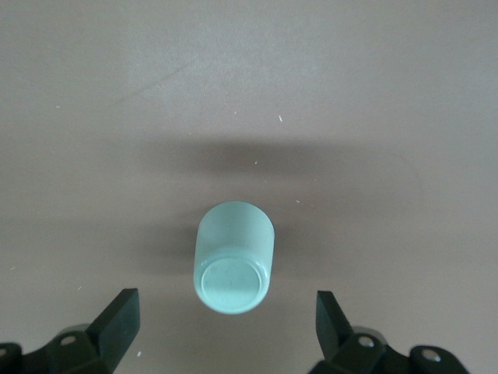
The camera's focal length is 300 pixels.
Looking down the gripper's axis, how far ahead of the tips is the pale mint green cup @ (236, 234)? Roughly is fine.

8 cm.

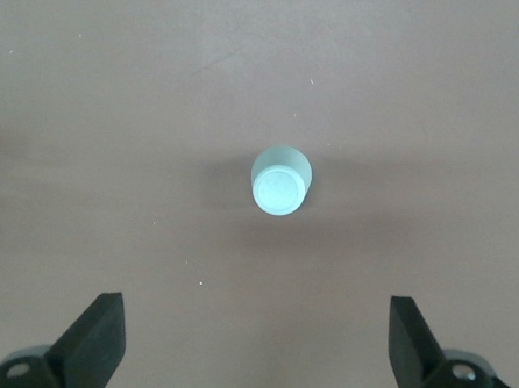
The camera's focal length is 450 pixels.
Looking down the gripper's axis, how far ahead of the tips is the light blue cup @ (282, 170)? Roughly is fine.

32 cm.

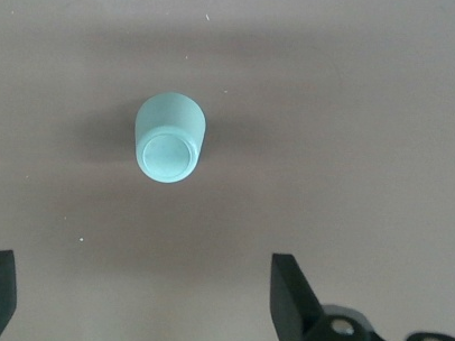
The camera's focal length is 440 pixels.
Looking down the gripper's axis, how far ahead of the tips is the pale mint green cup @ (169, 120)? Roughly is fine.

24 cm.

